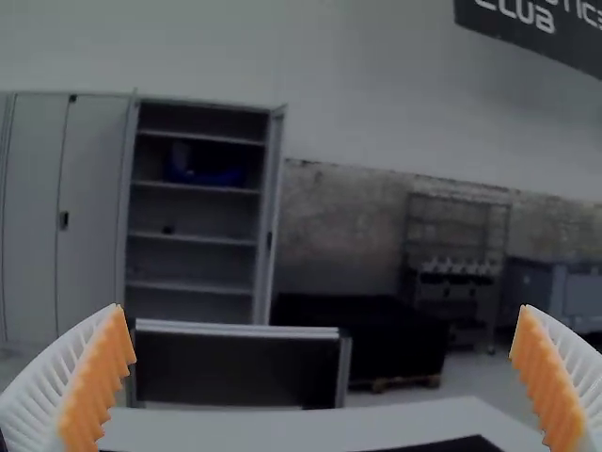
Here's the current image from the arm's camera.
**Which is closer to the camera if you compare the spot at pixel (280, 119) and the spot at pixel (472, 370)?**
spot at pixel (280, 119)

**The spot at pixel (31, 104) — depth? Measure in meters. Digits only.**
3.11

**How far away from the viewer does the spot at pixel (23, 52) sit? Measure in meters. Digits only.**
3.19

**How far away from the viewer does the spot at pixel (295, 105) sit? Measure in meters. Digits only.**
4.07

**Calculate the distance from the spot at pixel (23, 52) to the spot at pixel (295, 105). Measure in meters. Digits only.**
2.40

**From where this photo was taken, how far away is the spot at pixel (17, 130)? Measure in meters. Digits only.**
3.09

